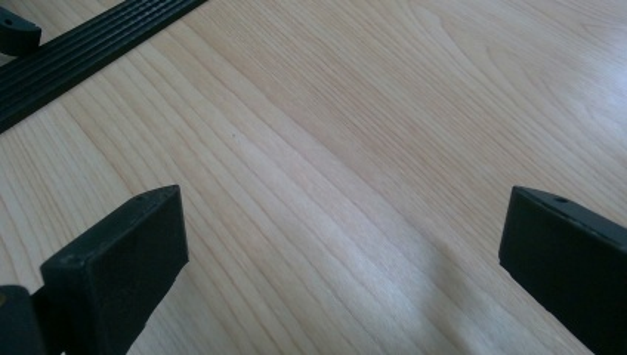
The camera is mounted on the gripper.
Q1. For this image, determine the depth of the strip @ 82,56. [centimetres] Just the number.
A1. 16.4

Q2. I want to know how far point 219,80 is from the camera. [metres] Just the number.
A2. 0.160

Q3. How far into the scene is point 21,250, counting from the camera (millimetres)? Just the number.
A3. 124

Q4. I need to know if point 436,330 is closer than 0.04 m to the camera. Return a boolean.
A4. False

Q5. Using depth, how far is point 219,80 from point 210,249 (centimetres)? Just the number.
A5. 8.5

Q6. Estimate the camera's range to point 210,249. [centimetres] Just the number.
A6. 12.2

